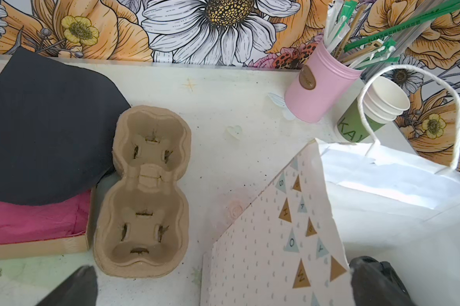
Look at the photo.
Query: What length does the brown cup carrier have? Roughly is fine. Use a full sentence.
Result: The length of the brown cup carrier is about 215 mm.
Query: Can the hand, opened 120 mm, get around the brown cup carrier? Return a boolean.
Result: True
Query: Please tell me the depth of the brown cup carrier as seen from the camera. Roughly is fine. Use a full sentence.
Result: Seen from the camera, the brown cup carrier lies at a depth of 329 mm.
